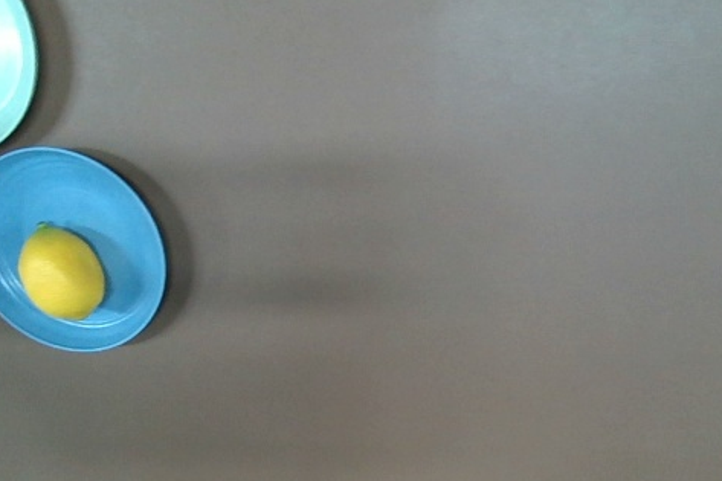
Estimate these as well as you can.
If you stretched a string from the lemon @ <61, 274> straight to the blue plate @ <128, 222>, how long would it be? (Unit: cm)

roughly 7.3 centimetres

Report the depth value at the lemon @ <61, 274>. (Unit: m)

roughly 0.517 metres

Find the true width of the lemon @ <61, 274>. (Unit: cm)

roughly 8.1 centimetres

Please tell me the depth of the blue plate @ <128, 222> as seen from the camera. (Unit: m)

roughly 0.543 metres

